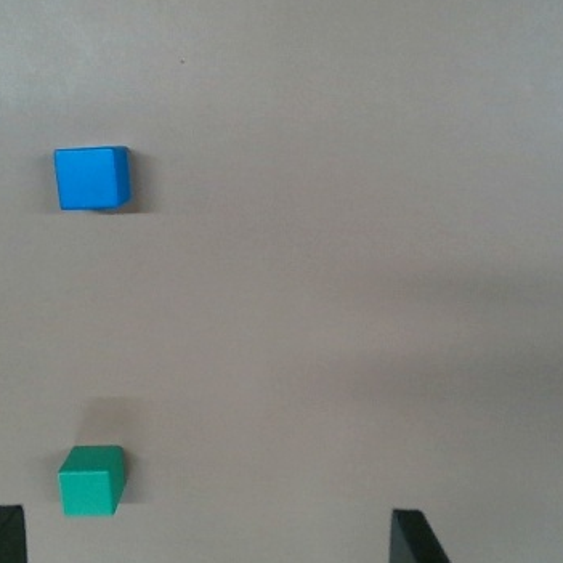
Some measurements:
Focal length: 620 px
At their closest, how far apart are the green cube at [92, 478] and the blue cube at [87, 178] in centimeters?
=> about 24 centimeters
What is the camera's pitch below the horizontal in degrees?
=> about 76°
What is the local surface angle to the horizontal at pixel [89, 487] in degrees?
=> about 1°
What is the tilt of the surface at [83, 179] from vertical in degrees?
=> about 88°
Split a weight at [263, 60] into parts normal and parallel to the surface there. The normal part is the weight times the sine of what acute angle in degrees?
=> about 90°
